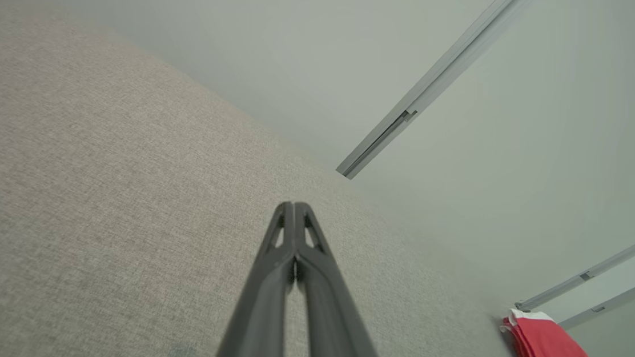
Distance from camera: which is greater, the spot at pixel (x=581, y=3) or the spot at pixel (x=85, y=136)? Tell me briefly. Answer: The spot at pixel (x=581, y=3), I'd say.
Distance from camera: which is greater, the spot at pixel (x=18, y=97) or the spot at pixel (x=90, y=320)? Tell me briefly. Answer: The spot at pixel (x=18, y=97), I'd say.
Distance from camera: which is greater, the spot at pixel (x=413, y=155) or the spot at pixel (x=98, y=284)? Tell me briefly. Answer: The spot at pixel (x=413, y=155), I'd say.
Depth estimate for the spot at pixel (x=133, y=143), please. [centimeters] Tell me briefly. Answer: Close to 22.9cm.
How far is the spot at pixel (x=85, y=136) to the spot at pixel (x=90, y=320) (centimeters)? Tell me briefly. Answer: About 14.3cm, straight-line.
